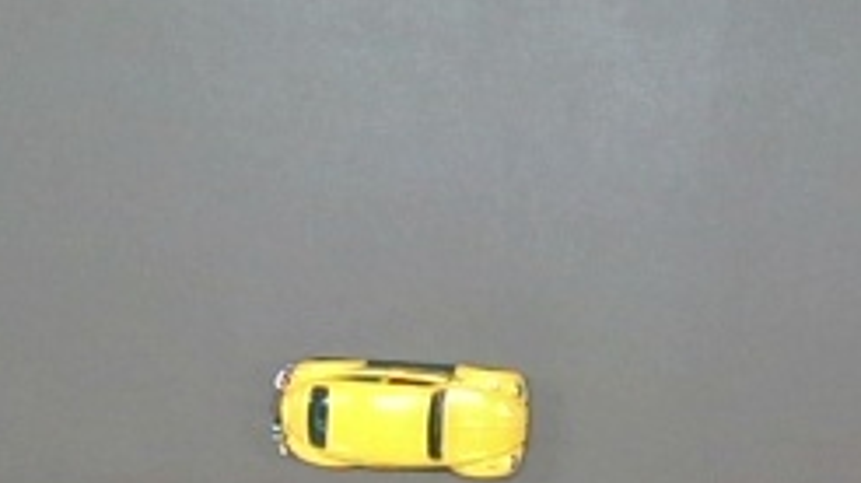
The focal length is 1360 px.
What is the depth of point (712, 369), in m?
0.598
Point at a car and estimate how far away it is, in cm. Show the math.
Pixel: (344, 414)
Opposite edges: (276, 409), (527, 425)
Apparent span = √((527 - 276)² + (425 - 409)²) = 252 px
Real span ≈ 10.7 cm
Distance = focal length × real span / apparent span = 1360 × 10.7 / 252 = 57.7 cm
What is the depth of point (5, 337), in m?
0.595
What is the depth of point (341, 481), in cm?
60.4
